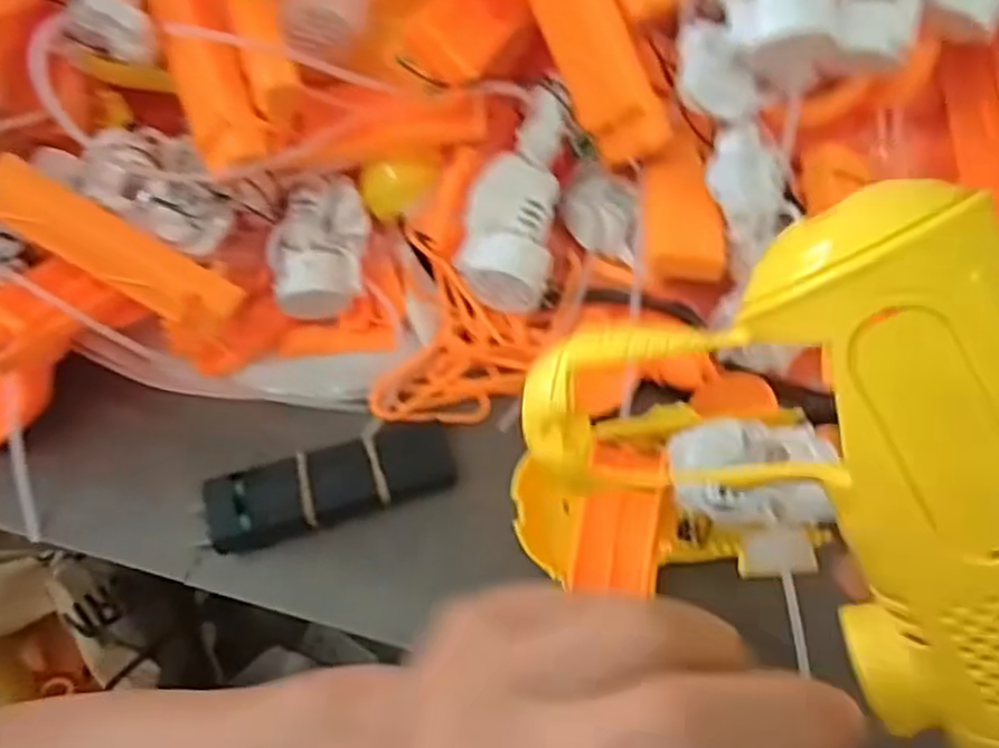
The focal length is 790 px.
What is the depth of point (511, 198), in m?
0.342
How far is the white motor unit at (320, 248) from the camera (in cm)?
38.0
